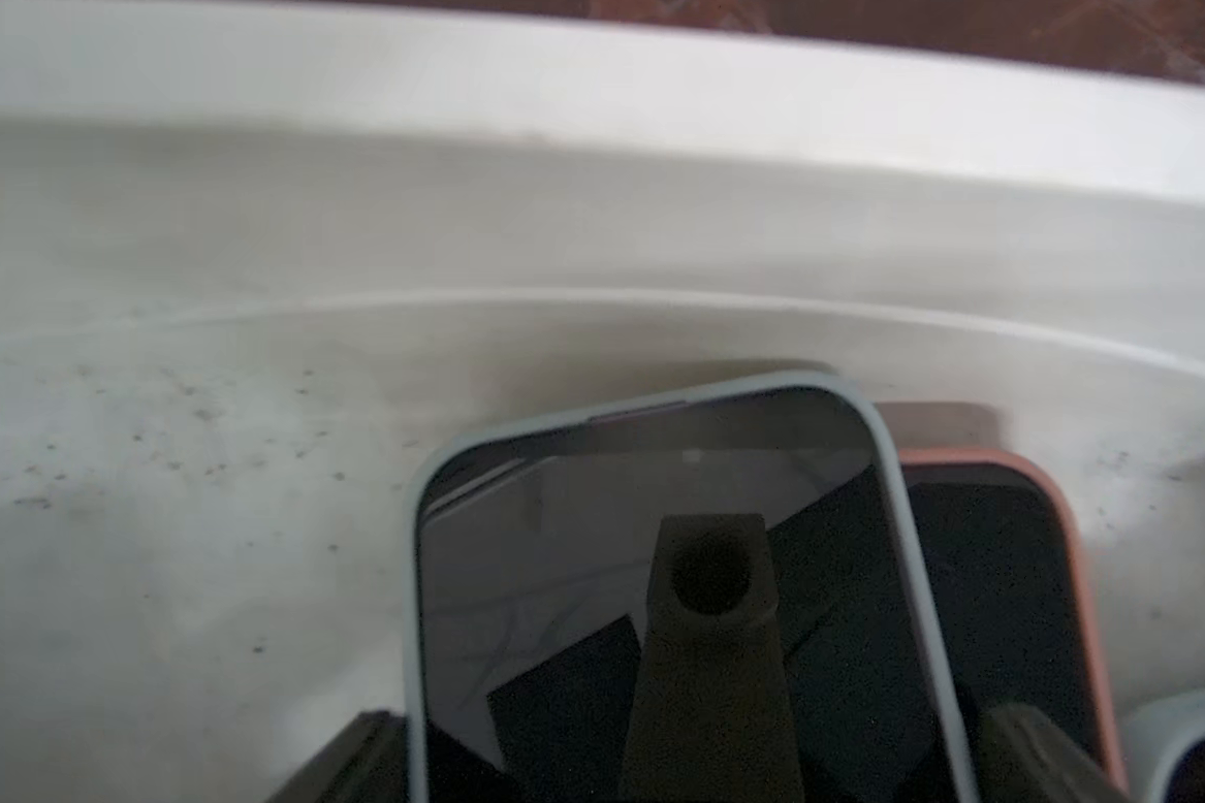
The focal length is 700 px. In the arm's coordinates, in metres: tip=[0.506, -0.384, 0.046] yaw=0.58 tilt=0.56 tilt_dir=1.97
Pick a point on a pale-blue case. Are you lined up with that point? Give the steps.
Pale-blue case: at (524, 597)
Where the gripper would land: (677, 672)
Offset right in the image ~ -0.023 m
Offset up in the image ~ 0.019 m
Image right, in the arm's axes = (cos(yaw), sin(yaw)) = (cos(0.58), sin(0.58)) = (0.836, 0.548)
Image up, in the arm's axes = (-sin(yaw), cos(yaw)) = (-0.548, 0.836)
Move = offset right * image right + offset up * image up = -0.023 * (0.836, 0.548) + 0.019 * (-0.548, 0.836) = (-0.030, 0.003) m
Goal = tip + move = (0.506, -0.384) + (-0.030, 0.003) = (0.476, -0.381) m
Distance to move = sqrt((-0.030)**2 + 0.003**2) = 0.030 m
Lined up (within 0.02 m)? 0.030 >= 0.02, so no
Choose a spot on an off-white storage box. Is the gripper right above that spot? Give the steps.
Off-white storage box: at (673, 91)
Where the gripper would land: (677, 672)
Offset right in the image ~ -0.007 m
Offset up in the image ~ 0.064 m
Image right, in the arm's axes = (cos(yaw), sin(yaw)) = (cos(0.58), sin(0.58)) = (0.836, 0.548)
Image up, in the arm's axes = (-sin(yaw), cos(yaw)) = (-0.548, 0.836)
Move = offset right * image right + offset up * image up = -0.007 * (0.836, 0.548) + 0.064 * (-0.548, 0.836) = (-0.041, 0.050) m
Goal = tip + move = (0.506, -0.384) + (-0.041, 0.050) = (0.465, -0.334) m
Distance to move = sqrt((-0.041)**2 + 0.050**2) = 0.065 m
Lined up (within 0.02 m)? 0.065 >= 0.02, so no
